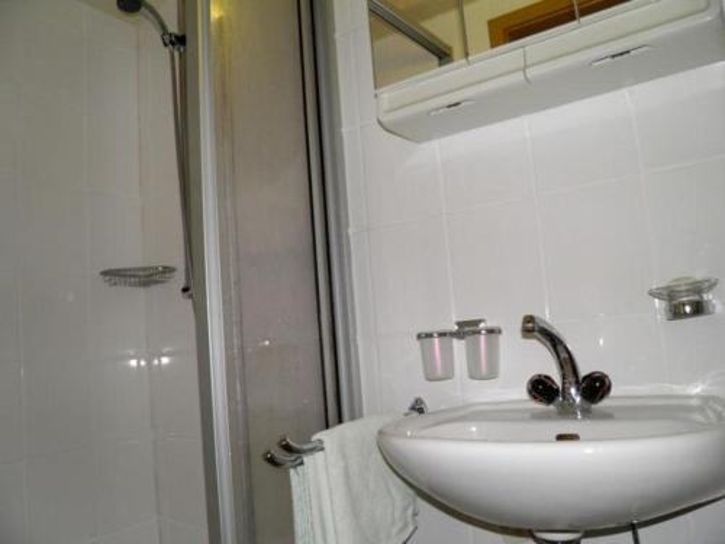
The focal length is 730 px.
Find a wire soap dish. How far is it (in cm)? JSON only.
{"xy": [138, 276], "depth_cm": 154.7}
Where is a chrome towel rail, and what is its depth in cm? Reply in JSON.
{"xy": [316, 446], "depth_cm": 100.8}
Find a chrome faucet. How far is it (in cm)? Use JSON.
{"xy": [569, 373], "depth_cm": 104.2}
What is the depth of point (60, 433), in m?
1.432
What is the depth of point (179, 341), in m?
1.541
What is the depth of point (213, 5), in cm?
98.7
